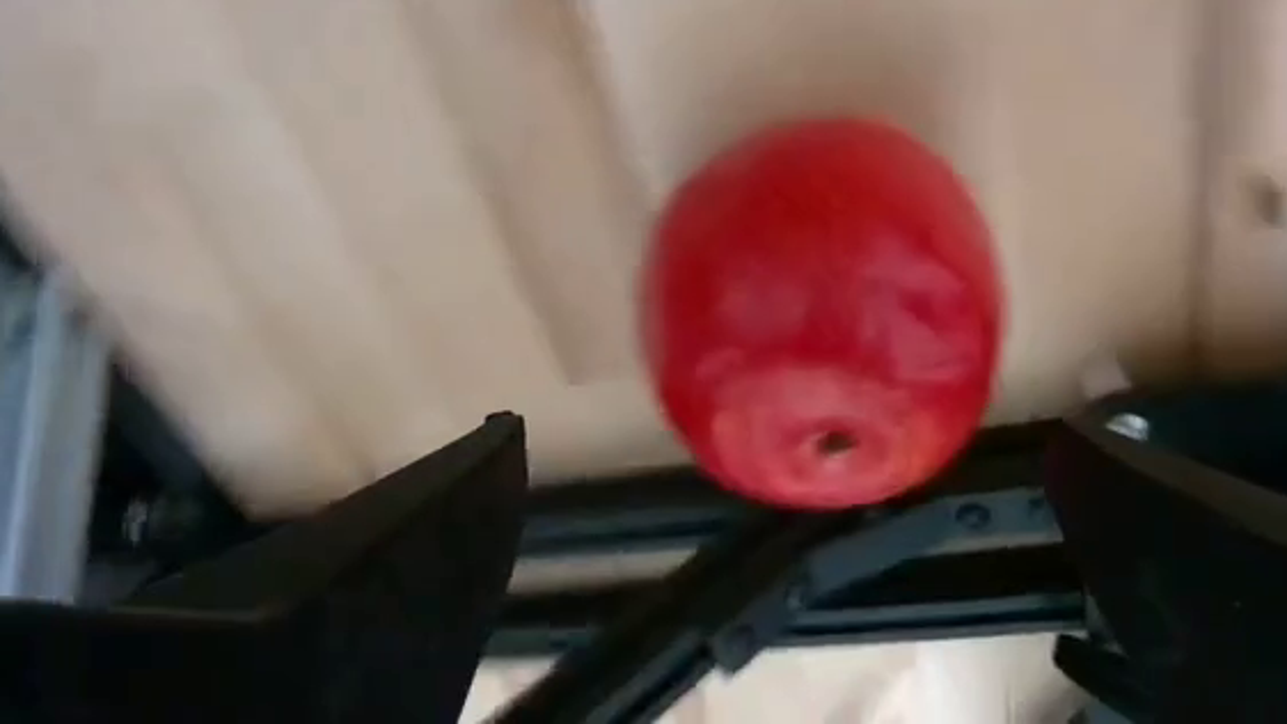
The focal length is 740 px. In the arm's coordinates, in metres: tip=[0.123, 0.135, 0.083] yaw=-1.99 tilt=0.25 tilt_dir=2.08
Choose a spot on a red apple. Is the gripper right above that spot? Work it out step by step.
Red apple: at (827, 312)
Where the gripper would land: (806, 350)
Error right in the picture: about 0.003 m
Error up in the picture: about 0.006 m
Picture right, in the arm's axes = (cos(yaw), sin(yaw)) = (cos(-1.99), sin(-1.99)) = (-0.407, -0.913)
Picture up, in the arm's axes = (-sin(yaw), cos(yaw)) = (0.913, -0.407)
Move = error right * picture right + error up * picture up = 0.003 * (-0.407, -0.913) + 0.006 * (0.913, -0.407) = (0.004, -0.005) m
Goal = tip + move = (0.123, 0.135) + (0.004, -0.005) = (0.127, 0.130) m
Distance to move = sqrt(0.004^2 + (-0.005)^2) = 0.006 m
Lined up (within 0.02 m)? 0.006 < 0.02, so yes
